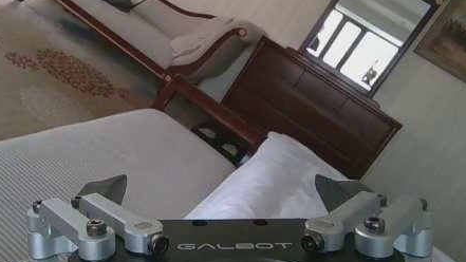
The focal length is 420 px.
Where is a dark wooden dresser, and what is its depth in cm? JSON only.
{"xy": [283, 93], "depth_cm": 311.5}
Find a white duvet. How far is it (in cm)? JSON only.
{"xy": [272, 187], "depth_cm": 109.0}
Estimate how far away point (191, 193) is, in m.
1.193
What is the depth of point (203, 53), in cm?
298.2
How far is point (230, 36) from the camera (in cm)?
293.7
